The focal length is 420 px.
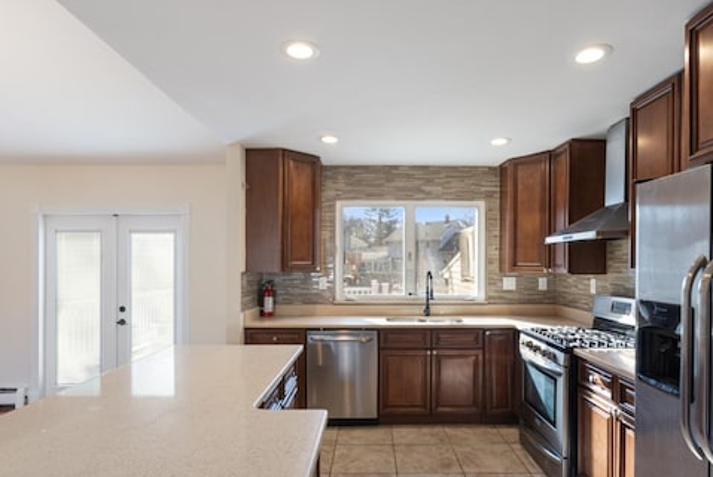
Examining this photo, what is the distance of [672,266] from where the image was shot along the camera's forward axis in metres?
1.41

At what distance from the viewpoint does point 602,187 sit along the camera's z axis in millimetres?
3256

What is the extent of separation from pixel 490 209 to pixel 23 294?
188 inches

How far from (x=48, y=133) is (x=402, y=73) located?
3345 millimetres

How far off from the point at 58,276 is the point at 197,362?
3.25 meters

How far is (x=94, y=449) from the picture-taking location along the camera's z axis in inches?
43.4

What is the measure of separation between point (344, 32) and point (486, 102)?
1.11 metres

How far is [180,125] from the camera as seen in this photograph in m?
3.67

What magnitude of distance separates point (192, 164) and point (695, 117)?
403cm

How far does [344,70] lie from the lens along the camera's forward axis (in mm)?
2120

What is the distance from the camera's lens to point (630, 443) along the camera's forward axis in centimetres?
193

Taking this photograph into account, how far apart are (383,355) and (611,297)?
1.79 meters

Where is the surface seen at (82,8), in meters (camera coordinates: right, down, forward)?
(-0.98, -0.82, 1.61)

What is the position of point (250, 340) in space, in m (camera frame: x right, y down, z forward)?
(-0.86, 0.84, 3.43)

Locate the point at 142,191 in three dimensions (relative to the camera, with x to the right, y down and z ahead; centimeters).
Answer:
(-215, -46, 436)

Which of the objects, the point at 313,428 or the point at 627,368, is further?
the point at 627,368

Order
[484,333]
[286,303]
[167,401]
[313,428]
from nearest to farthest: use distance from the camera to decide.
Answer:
[313,428] → [167,401] → [484,333] → [286,303]

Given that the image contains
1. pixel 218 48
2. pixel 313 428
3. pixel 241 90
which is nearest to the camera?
pixel 313 428

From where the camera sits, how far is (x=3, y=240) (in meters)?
4.37

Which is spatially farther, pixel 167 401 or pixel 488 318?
pixel 488 318

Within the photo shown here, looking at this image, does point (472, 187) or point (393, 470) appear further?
point (472, 187)

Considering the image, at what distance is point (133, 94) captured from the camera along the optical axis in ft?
10.8

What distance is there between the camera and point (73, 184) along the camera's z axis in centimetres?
439
